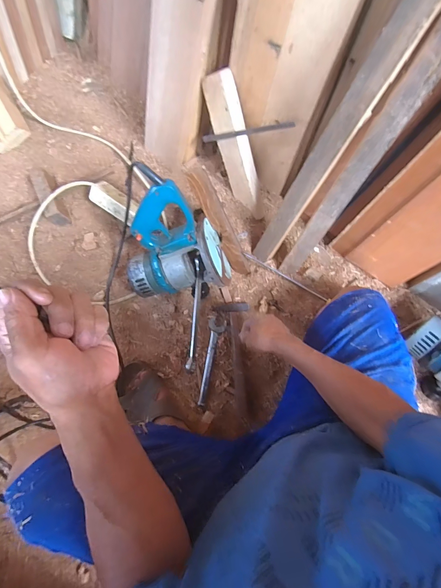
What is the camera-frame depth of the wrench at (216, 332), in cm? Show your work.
Opposite edges: (217, 314), (204, 406)
Actual span across the line of sight ≈ 22.7 cm
Span in the image = √((217 − 204)² + (406 − 314)²) = 93 px
Focal length ≈ 310 px
Depth = focal length × actual span / span in the image = 310 × 22.7 / 93 = 75.7 cm
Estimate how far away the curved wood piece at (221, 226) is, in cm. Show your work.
Opposite edges: (191, 166), (246, 275)
Actual span across the line of sight ≈ 28.0 cm
Span in the image = √((246 − 191)² + (275 − 166)²) = 122 px
Depth = focal length × actual span / span in the image = 310 × 28.0 / 122 = 71.1 cm
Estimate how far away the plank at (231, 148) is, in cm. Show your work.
Opposite edges: (218, 70), (255, 217)
Actual span across the line of sight ≈ 35.5 cm
Span in the image = √((255 − 218)² + (217 − 70)²) = 152 px
Depth = focal length × actual span / span in the image = 310 × 35.5 / 152 = 72.4 cm
